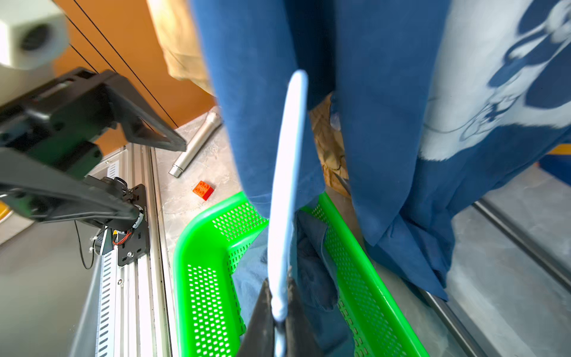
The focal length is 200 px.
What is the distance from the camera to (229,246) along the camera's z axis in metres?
0.407

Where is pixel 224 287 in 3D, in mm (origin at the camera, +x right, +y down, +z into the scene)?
(-101, 194, 367)

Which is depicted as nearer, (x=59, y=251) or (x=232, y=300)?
(x=232, y=300)

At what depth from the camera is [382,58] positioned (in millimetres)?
112

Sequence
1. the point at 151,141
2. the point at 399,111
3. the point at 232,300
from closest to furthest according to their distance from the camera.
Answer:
the point at 399,111 → the point at 151,141 → the point at 232,300

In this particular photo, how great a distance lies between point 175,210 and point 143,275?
14.2 cm

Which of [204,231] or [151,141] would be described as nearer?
[151,141]

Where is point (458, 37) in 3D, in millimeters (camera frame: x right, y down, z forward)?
(113, -80, 126)

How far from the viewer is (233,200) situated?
35.6cm

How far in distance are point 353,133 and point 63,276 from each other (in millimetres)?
704

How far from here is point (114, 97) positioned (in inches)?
6.91

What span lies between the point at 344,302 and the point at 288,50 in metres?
0.345

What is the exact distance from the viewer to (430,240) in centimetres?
29.7

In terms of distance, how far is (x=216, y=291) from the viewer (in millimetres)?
347

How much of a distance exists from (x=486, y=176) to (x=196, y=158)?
607mm

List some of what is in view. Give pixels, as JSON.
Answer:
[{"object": "white hanger", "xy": [287, 186]}]

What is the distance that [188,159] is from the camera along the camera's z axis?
1.828 feet

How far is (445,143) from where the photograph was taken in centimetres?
19.2
